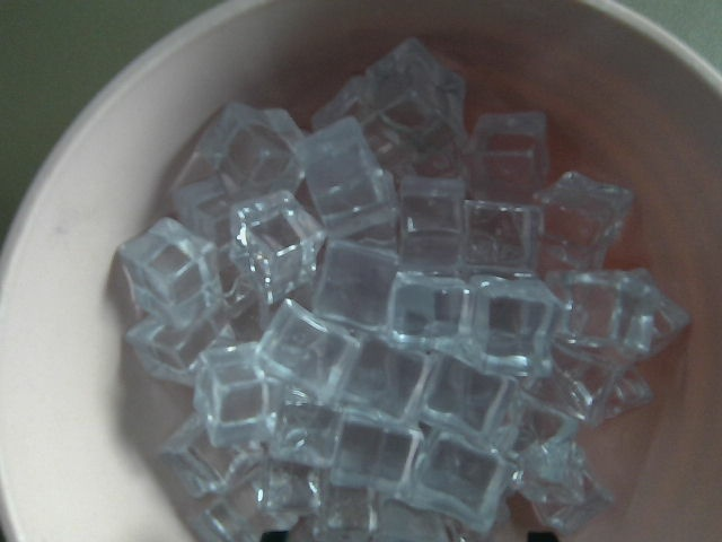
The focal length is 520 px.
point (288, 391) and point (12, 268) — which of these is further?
point (288, 391)

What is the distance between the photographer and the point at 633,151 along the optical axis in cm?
14.8

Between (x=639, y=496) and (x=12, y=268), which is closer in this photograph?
(x=12, y=268)

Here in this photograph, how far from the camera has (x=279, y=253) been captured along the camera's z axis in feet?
0.493

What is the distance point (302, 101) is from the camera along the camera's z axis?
15.6 cm

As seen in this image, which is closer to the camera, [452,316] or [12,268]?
[12,268]

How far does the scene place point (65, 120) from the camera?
210 millimetres

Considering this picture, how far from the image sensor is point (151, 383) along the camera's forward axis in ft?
0.570

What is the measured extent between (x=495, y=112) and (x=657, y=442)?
0.116 metres

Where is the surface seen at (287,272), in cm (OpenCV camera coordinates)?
(-2.2, 0.1, 15.2)

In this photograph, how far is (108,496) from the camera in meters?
0.150

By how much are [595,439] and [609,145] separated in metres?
0.096

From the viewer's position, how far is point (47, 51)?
208 mm

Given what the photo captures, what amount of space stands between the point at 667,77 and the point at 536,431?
101 millimetres

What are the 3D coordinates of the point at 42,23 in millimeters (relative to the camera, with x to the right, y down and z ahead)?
(-128, -98, 207)

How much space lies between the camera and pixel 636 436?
17.1 cm

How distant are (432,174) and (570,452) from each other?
0.094m

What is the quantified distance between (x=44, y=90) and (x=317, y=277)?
14.8 centimetres

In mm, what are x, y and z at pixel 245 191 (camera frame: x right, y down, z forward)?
(-34, -23, 151)

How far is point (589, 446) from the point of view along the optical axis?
0.174 metres

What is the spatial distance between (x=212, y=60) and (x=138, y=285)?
7.2cm
